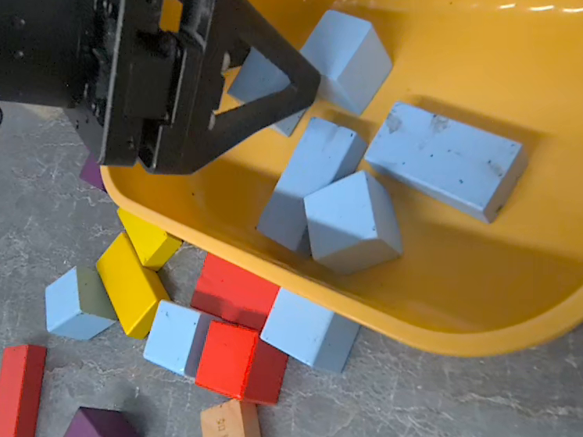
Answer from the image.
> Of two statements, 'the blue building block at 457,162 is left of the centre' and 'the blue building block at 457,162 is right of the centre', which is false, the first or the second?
the first
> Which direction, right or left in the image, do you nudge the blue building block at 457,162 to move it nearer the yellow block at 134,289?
left
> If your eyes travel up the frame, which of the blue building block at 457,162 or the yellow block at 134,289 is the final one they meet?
the blue building block
